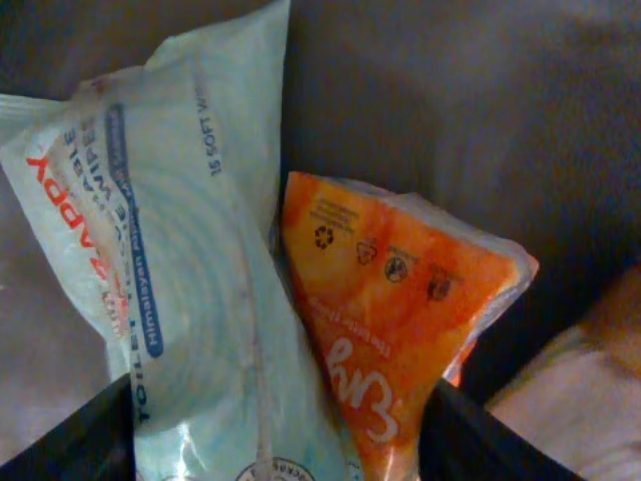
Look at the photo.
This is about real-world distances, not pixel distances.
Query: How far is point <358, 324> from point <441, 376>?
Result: They're about 18mm apart.
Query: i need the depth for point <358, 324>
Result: Depth: 88mm.
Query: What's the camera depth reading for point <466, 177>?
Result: 116mm from the camera.
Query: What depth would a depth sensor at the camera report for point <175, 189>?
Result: It's roughly 86mm from the lens.
